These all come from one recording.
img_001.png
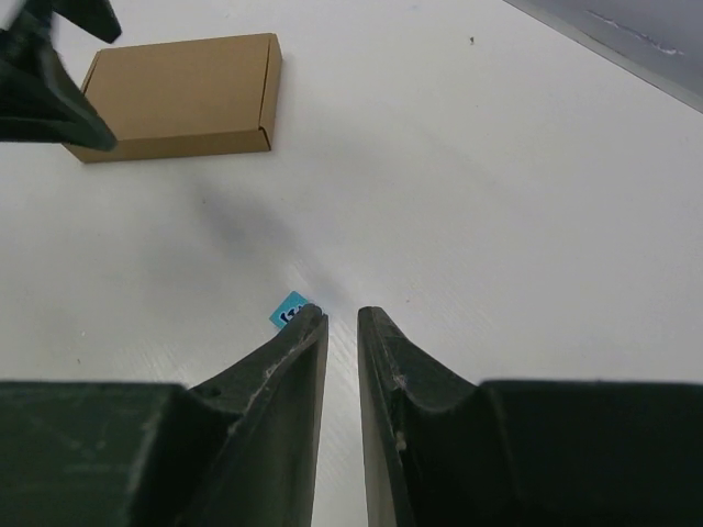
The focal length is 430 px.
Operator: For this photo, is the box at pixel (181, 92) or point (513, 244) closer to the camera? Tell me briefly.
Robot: Point (513, 244), by the look of it.
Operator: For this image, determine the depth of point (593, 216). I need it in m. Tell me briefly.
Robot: About 0.354 m.
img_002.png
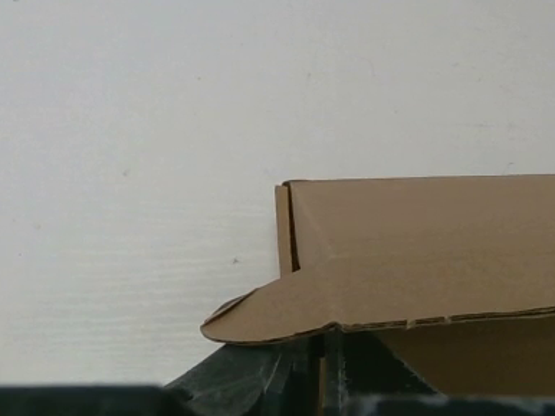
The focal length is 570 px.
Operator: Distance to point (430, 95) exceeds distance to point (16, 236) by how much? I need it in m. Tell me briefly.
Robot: Depth difference is 0.050 m.
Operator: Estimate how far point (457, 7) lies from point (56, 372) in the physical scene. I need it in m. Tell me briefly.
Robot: About 0.299 m, straight-line.
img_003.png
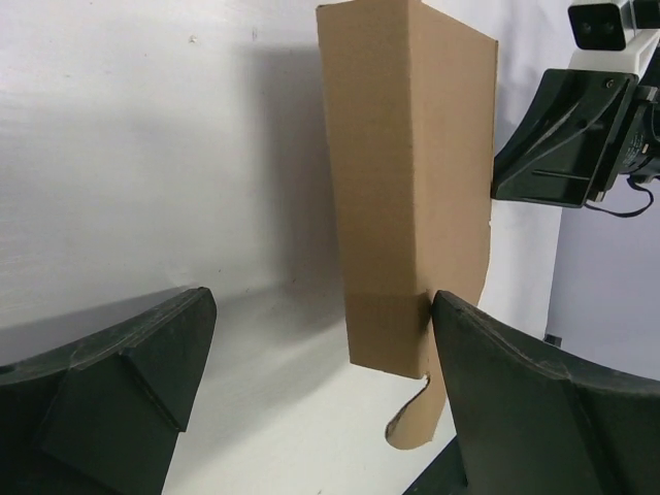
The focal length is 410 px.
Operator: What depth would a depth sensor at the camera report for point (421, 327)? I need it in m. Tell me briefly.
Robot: It's about 0.146 m away.
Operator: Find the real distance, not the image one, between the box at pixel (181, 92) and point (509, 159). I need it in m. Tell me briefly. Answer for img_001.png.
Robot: It comes to 0.323 m.
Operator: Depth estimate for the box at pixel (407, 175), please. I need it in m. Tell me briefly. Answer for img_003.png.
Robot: Roughly 0.127 m.
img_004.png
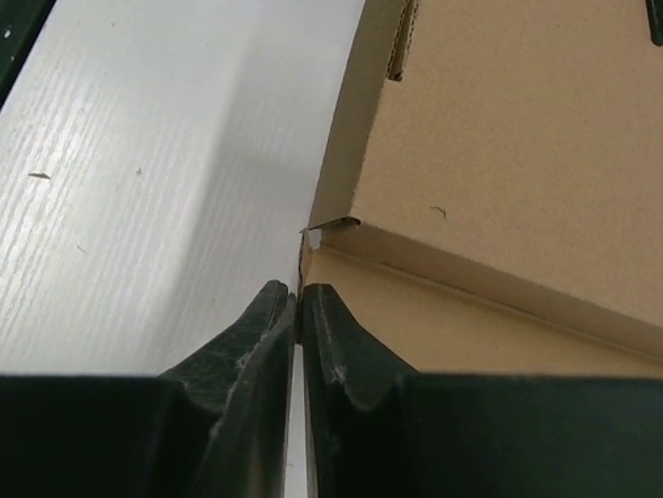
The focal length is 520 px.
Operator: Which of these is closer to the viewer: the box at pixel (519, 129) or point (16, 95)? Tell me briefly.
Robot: The box at pixel (519, 129) is nearer the lens.
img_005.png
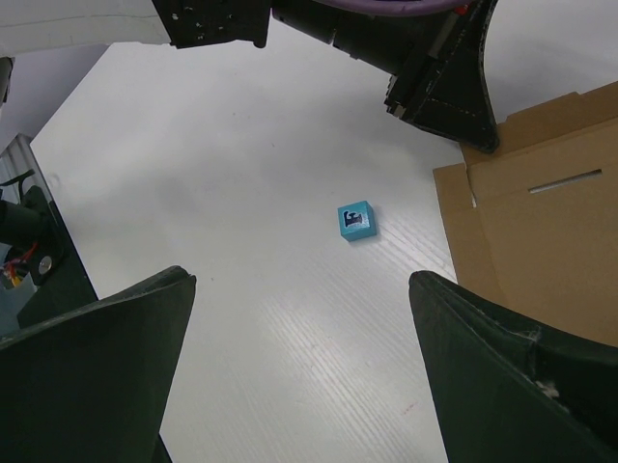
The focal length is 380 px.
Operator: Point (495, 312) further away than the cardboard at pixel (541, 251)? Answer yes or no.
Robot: No.
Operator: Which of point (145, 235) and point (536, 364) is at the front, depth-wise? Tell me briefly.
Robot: Point (536, 364).
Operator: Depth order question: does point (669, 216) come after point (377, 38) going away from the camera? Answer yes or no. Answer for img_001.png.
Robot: No.
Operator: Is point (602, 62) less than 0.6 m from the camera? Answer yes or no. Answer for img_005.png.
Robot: Yes.
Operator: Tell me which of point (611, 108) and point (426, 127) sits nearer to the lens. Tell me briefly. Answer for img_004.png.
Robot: Point (426, 127) sits closer.
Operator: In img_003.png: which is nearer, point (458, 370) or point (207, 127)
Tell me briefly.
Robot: Point (458, 370) is nearer.
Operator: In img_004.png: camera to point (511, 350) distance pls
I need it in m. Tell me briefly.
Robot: Its depth is about 0.168 m.
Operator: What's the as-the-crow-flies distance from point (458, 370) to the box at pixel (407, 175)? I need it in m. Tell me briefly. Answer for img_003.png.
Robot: About 0.061 m.
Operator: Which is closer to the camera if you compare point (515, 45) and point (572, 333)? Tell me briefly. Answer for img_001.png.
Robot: It's point (572, 333).
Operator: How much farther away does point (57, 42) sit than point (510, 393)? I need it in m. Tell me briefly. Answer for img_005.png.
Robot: 0.193 m, approximately.
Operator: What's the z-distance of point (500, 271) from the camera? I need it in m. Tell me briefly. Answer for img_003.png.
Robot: Close to 0.453 m.
